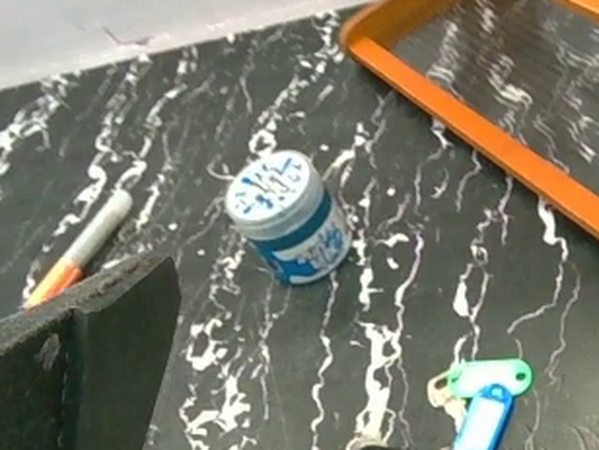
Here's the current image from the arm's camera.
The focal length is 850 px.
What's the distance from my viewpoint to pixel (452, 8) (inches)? It's roughly 29 inches from the lens.
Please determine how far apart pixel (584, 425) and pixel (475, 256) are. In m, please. Roughly 0.14 metres in a straight line.
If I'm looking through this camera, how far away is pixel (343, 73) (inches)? It's 29 inches away.
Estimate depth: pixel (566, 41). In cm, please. It's 63 centimetres away.
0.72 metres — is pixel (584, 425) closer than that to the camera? yes
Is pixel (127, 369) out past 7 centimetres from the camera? yes
